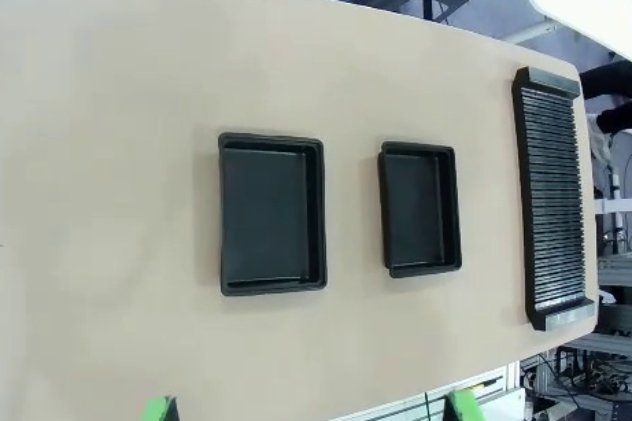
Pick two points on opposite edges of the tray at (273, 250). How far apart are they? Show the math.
Physical span ≈ 12.7 cm
Opposite edges: (223, 214), (324, 213)
Span in pixels = √((324 - 223)² + (214 - 213)²) = 101 px
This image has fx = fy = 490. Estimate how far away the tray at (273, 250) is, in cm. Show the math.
Depth = focal length · physical span / span in pixels = 490 · 12.7 / 101 = 61.6 cm
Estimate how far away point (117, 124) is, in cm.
52.5
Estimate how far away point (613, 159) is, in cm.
260.8
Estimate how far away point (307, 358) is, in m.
0.646
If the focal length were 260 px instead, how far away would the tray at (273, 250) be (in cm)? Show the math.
Depth = focal length · physical span / span in pixels = 260 · 12.7 / 101 = 32.7 cm
